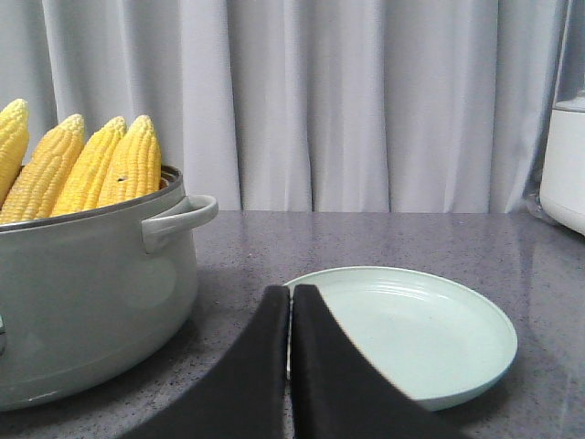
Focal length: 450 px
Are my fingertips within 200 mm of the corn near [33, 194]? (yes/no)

No.

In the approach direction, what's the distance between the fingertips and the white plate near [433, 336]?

201 mm.

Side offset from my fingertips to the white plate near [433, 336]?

Right 115 mm.

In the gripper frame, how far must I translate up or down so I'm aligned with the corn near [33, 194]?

Down 63 mm.

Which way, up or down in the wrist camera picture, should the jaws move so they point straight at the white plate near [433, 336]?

Down.

